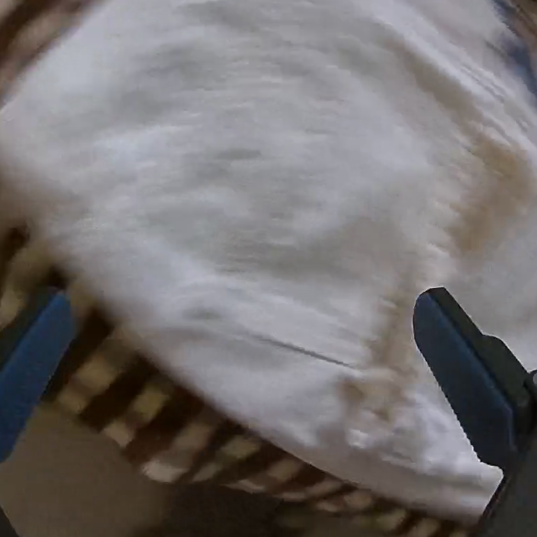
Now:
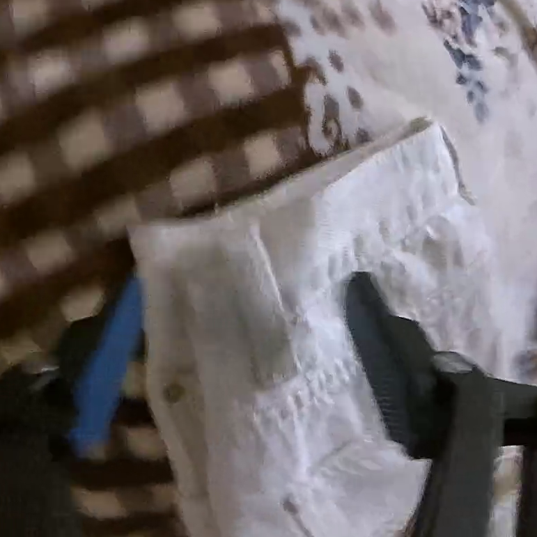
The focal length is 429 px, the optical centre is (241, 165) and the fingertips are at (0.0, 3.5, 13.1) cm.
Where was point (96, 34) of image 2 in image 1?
out of view
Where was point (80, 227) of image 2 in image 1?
out of view
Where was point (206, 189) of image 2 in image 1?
[4, 83]
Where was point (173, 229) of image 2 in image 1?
out of view
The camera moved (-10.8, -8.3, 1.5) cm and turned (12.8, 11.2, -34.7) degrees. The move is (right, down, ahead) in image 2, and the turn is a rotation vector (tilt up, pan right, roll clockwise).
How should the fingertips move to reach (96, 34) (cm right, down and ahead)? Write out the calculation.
In image 1: out of view, so can't triangulate
Estimated depth ≈ 16.2 cm
Right of the camera ≈ -5.9 cm
Down from the camera ≈ -5.3 cm
Offset = (right, down, depth) − fingertips = (-5.9, -5.3, 16.2) − (0.0, 3.5, 13.1) = (-5.9, -8.8, 3.1) cm
Would closing now pinch that exact spot? no
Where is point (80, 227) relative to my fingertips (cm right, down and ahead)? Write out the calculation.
In image 1: out of view, so can't triangulate
Estimated depth ≈ 14.6 cm
Right of the camera ≈ -5.8 cm
Down from the camera ≈ 2.2 cm
Offset = (right, down, depth) − fingertips = (-5.8, 2.2, 14.6) − (0.0, 3.5, 13.1) = (-5.8, -1.3, 1.5) cm
Would closing now pinch that exact spot? no
